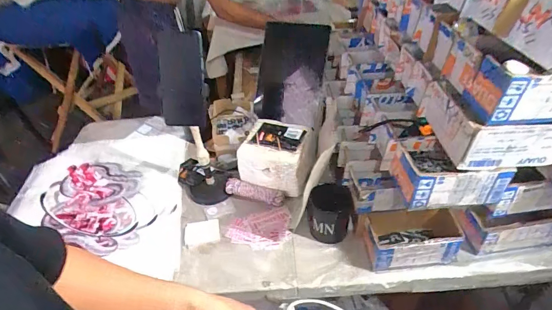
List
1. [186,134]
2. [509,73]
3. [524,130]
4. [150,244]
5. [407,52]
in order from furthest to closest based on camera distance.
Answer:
[186,134] → [150,244] → [407,52] → [524,130] → [509,73]

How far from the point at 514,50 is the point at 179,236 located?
0.673 meters

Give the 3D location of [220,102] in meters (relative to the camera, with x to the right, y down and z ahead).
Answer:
(-0.163, -0.155, 1.044)

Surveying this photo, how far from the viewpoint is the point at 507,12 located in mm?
453

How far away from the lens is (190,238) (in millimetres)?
762

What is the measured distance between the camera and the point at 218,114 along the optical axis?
1.001m

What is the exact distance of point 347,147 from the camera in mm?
717

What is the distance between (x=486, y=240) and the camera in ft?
2.140

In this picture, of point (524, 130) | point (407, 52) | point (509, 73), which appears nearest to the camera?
point (509, 73)

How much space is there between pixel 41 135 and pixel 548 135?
9.035ft

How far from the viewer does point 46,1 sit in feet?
6.881

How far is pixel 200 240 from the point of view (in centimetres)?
76.0

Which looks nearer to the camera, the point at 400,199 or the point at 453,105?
the point at 453,105

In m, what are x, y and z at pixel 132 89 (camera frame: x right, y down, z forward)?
(-1.077, -0.490, 2.672)

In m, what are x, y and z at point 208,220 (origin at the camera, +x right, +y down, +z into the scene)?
(-0.153, 0.148, 0.802)

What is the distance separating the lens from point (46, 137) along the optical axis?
7.868 feet

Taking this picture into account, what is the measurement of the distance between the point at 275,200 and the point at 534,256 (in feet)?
1.674

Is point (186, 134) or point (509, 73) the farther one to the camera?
point (186, 134)

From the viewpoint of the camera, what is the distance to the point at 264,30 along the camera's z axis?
1.258 meters

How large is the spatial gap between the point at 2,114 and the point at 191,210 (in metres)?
2.272

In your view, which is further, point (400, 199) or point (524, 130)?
point (400, 199)

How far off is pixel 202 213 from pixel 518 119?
0.627m

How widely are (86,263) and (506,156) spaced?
581mm
